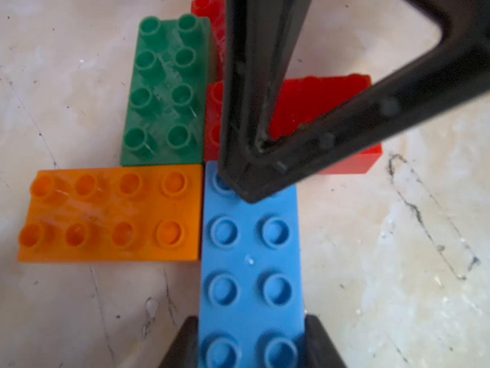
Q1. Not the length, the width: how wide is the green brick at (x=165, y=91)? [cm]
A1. The real-world width of the green brick at (x=165, y=91) is close to 3.0 cm.

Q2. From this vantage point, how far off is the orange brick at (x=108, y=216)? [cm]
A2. In camera coordinates, the orange brick at (x=108, y=216) has a depth of 9.6 cm.

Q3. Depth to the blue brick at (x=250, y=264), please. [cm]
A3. The distance between the lens and the blue brick at (x=250, y=264) is 8.6 cm.

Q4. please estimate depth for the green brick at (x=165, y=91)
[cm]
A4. From where the picture was taken, the green brick at (x=165, y=91) is about 11.0 cm away.

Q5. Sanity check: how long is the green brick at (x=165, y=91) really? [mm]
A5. The object referred to as the green brick at (x=165, y=91) is roughly 59 mm long.

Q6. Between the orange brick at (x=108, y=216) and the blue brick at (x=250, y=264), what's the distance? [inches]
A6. The distance separating the orange brick at (x=108, y=216) and the blue brick at (x=250, y=264) is roughly 2.0 in.

